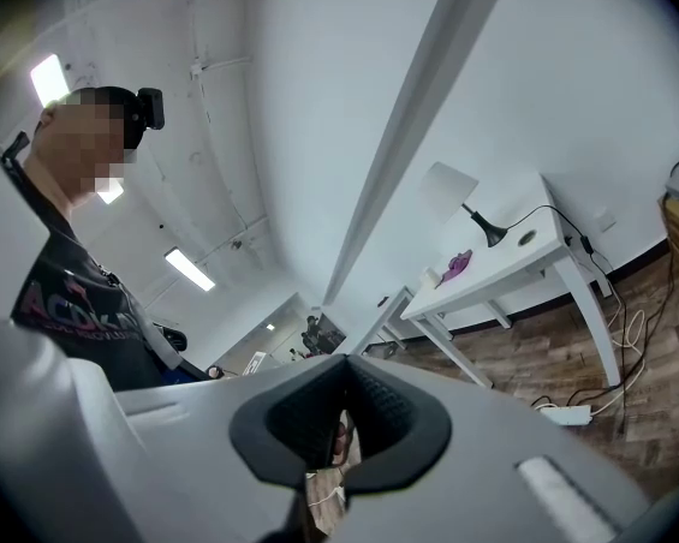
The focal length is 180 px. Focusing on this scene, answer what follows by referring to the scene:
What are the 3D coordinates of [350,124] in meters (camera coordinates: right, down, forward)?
(0.056, -0.861, 0.878)

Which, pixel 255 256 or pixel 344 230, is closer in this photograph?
pixel 344 230

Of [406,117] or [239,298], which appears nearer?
[406,117]

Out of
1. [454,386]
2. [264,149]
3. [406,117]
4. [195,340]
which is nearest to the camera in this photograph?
[454,386]

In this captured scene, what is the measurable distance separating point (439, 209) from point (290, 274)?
387.4 cm

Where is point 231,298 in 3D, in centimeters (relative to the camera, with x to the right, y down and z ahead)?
(-240.7, 60.9, 369.9)

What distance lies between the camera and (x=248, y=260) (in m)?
3.57

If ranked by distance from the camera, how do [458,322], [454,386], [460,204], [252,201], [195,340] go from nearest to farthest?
[454,386]
[460,204]
[458,322]
[252,201]
[195,340]

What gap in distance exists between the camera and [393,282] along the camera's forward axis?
5.944 ft

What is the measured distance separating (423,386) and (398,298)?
1.68 m

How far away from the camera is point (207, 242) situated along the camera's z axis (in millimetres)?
2521

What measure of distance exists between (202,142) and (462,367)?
3044mm

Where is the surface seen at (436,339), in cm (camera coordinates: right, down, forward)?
(51.9, 36.9, 86.7)

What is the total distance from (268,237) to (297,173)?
6.885ft

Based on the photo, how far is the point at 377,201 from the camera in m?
1.30

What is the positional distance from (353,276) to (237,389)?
2.31 m

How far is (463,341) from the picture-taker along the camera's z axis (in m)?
1.39

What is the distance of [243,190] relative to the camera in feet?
7.37

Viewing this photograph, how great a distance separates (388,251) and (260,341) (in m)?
4.04

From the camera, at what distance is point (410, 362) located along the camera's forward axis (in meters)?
1.95

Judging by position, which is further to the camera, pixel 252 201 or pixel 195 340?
pixel 195 340

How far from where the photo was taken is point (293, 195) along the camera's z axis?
1868mm

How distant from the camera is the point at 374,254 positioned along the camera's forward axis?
1.75 meters
